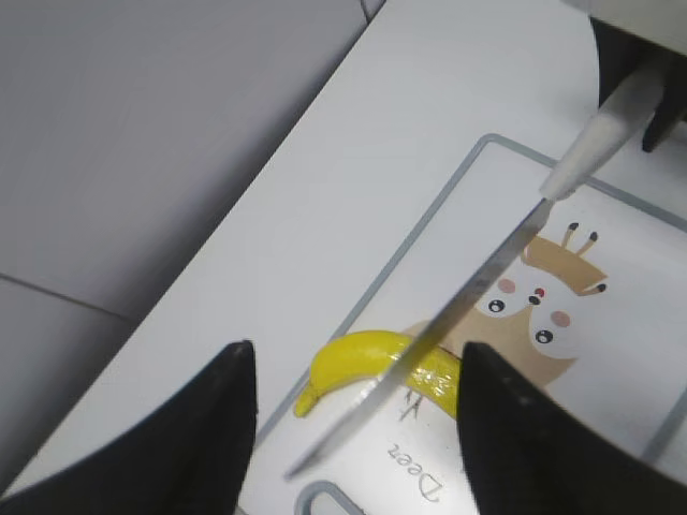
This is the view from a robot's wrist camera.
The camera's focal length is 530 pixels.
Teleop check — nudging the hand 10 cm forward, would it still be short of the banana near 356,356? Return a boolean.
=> true
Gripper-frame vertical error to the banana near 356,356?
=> 13.2 cm down
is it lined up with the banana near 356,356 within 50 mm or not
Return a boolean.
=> false
